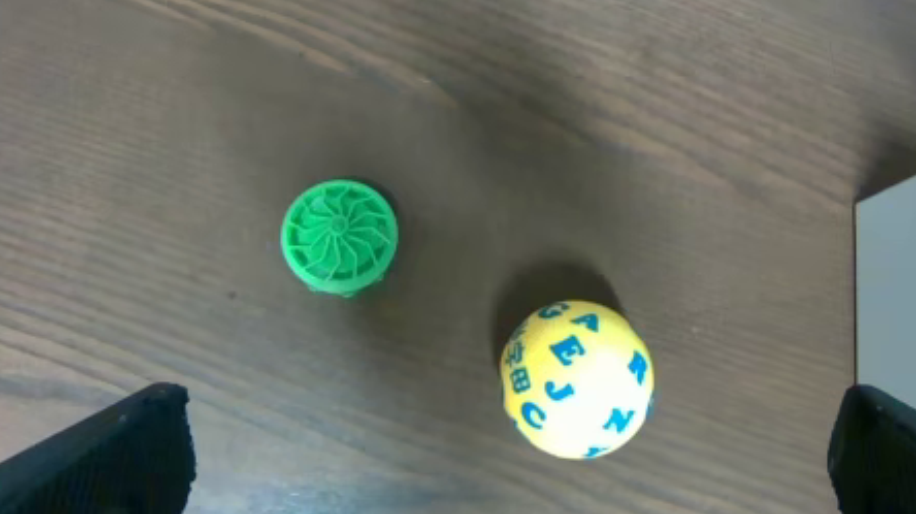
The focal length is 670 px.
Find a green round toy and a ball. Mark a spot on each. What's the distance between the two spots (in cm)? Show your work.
Green round toy: at (339, 226), depth ≈ 30.4 cm
Ball: at (576, 362), depth ≈ 26.5 cm
Offset in the image plane ≈ 11.5 cm
Depth offset = 30.4 − 26.5 = 3.9 cm
Straight-line distance = √(offset in the image plane² + depth offset²) = √(11.5² + 3.9²) = 12.1 cm
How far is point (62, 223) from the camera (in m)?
0.307
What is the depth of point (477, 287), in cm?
33.3
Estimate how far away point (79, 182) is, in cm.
31.5
